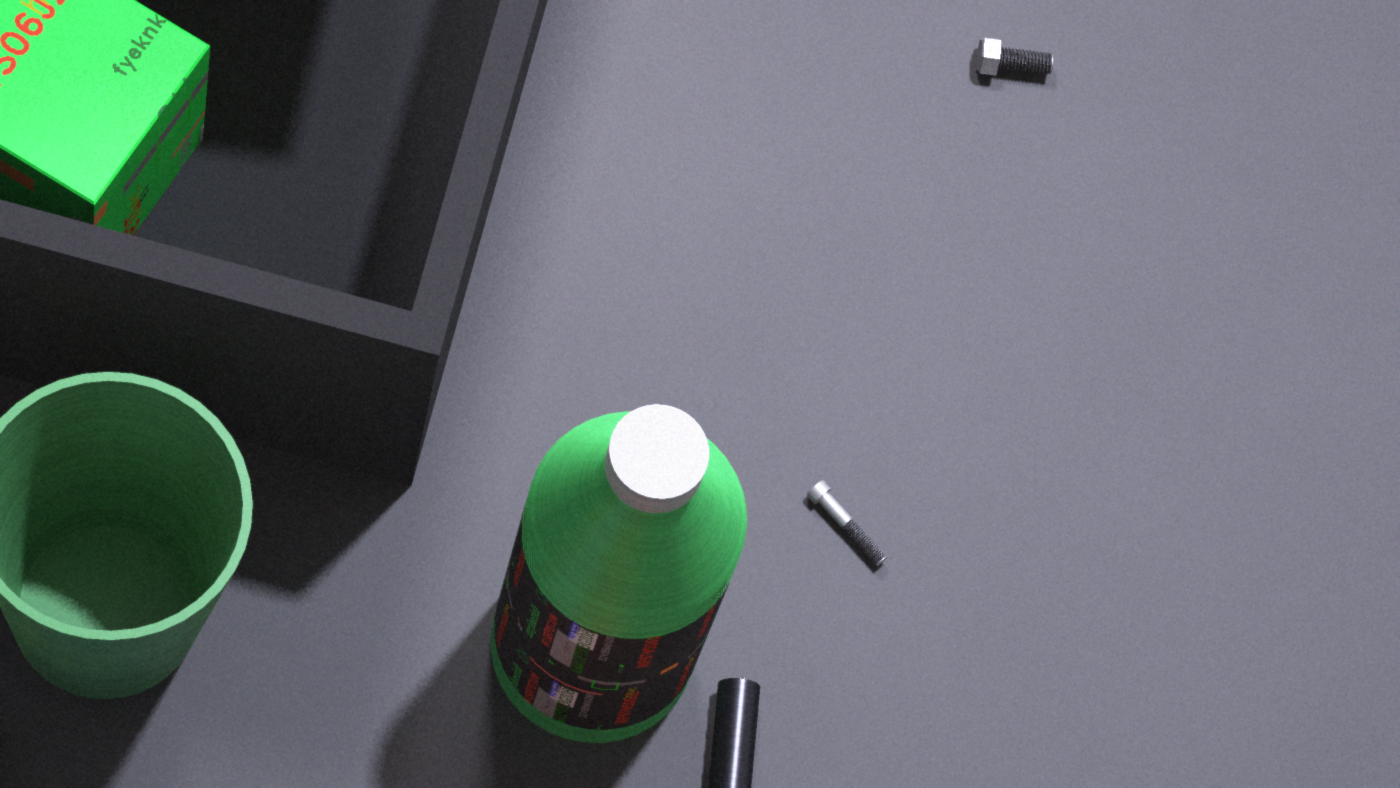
Question: Now find how far the cup near x=115, y=528 is from the surface at x=1072, y=331.
Answer: 0.34m

Question: How far does the camera sit from the bolt near x=1010, y=58?
Answer: 1.69m

Question: At what distance from the camera does the cup near x=115, y=528 appear?
Answer: 1.59m

Question: How much is the distance from the bottle near x=617, y=573 to the bolt near x=1010, y=58?
Answer: 0.32m

Question: the depth at the bottle near x=617, y=573?
Answer: 1.46m

Question: Is the surface at x=1119, y=726 more than 1m from where the picture was taken?
Answer: Yes

Question: please estimate depth for the surface at x=614, y=316
Answer: 1.65m

Question: Estimate the true distance between the surface at x=449, y=346 and the surface at x=145, y=15.
Answer: 0.15m

